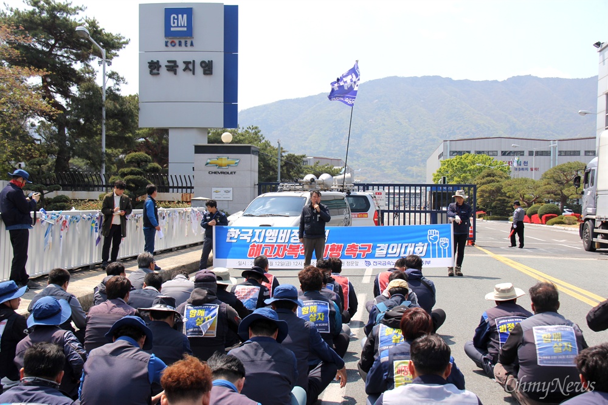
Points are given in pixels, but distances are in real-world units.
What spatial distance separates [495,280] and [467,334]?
16.9ft

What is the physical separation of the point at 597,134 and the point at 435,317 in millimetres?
52344

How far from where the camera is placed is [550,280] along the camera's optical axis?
12539 mm

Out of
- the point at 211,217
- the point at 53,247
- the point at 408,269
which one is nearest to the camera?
the point at 408,269

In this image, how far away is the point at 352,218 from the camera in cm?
1903

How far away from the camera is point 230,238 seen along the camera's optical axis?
13461 millimetres

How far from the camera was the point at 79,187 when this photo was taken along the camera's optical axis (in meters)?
29.0

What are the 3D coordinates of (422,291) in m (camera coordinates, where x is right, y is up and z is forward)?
(1.56, -1.17, 7.21)

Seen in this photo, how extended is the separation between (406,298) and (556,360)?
68.9 inches

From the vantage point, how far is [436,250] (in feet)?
44.4

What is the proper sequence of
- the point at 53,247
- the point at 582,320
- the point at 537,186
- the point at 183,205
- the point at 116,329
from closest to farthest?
1. the point at 116,329
2. the point at 582,320
3. the point at 53,247
4. the point at 183,205
5. the point at 537,186

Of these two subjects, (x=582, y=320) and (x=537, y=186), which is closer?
(x=582, y=320)

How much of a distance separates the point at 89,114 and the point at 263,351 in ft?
94.2

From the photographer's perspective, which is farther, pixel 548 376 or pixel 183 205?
pixel 183 205

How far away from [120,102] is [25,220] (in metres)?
24.7

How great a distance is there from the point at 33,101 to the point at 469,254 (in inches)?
721

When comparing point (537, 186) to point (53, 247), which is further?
point (537, 186)

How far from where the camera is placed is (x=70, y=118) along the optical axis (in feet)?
98.7

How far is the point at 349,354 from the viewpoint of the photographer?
705cm

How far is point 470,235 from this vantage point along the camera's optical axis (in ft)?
78.1

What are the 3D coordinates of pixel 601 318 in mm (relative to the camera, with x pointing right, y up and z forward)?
(2837, -1110, 5250)

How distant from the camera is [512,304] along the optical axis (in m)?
5.81

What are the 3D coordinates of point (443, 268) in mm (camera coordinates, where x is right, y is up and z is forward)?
(3821, -1807, 15086)
